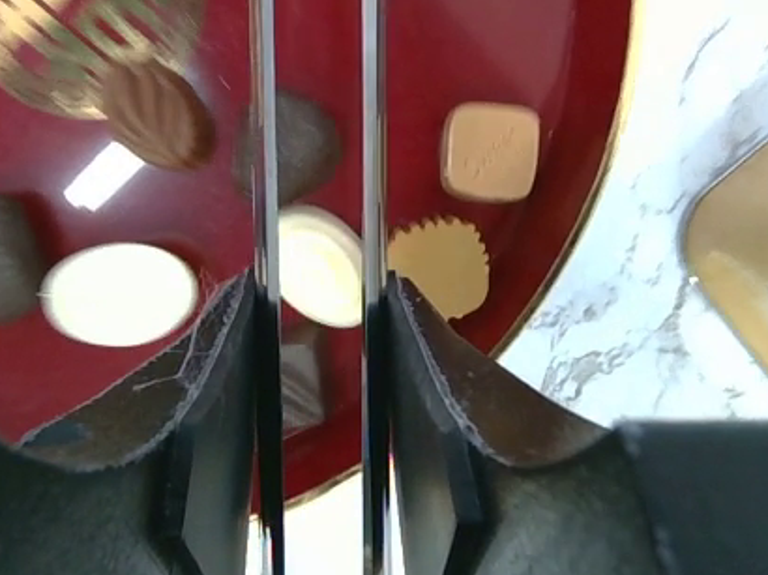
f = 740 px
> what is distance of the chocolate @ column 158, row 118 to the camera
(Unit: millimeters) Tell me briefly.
Roughly 195 millimetres.
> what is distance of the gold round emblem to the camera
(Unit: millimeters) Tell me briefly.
Roughly 209 millimetres.
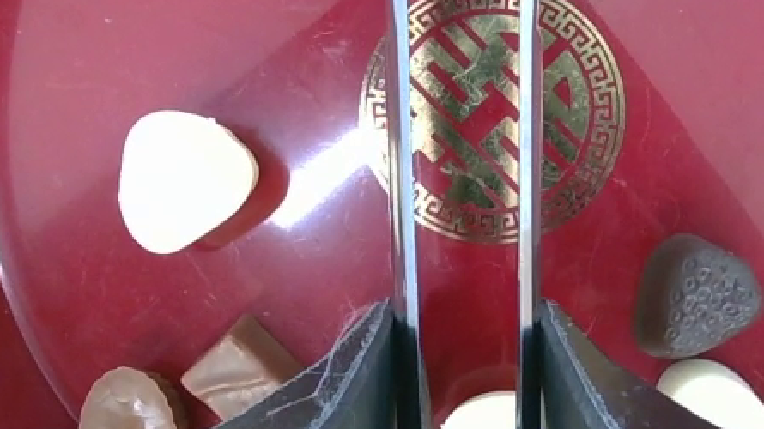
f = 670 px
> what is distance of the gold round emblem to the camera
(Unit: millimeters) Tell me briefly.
Roughly 178 millimetres.
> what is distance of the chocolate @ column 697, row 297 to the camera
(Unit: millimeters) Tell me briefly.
Roughly 165 millimetres.
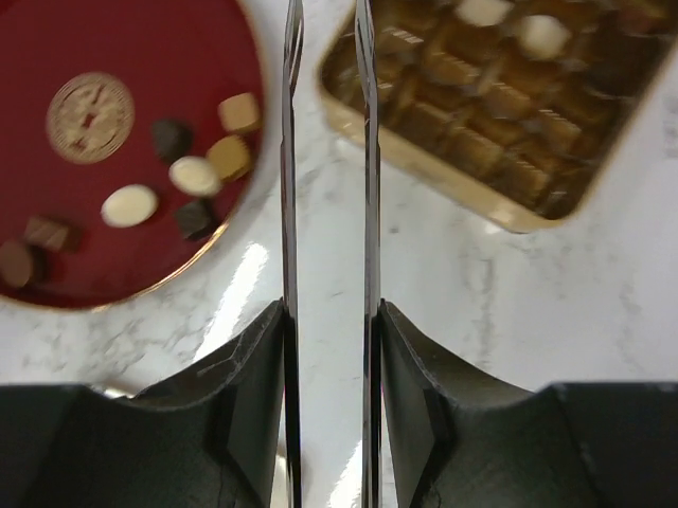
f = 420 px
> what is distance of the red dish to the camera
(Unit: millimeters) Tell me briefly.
Roughly 320 millimetres.
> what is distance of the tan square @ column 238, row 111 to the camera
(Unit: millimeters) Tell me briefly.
Roughly 303 millimetres.
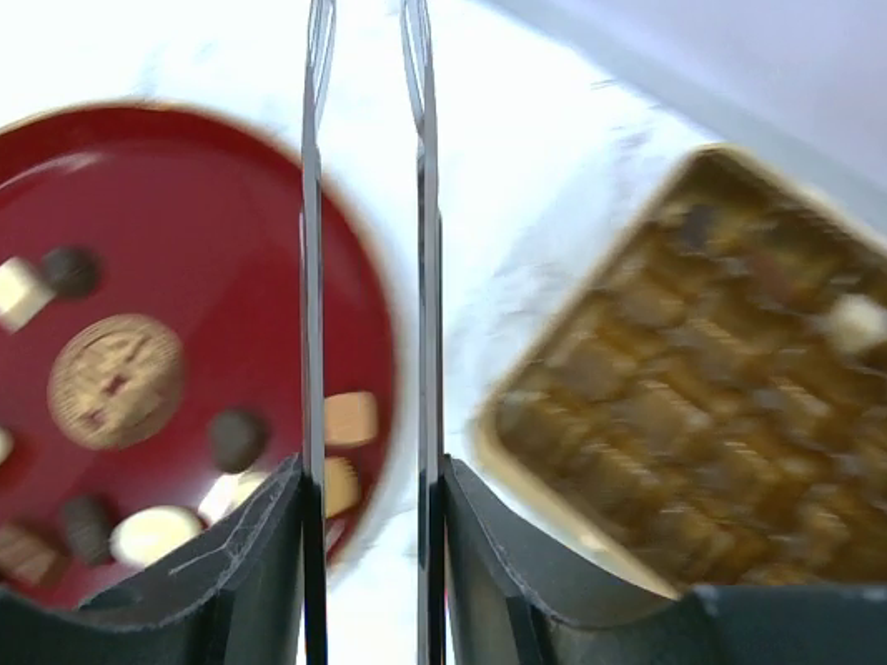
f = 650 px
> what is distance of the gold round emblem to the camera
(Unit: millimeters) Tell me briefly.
Roughly 343 millimetres.
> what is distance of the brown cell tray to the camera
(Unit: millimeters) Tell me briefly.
Roughly 317 millimetres.
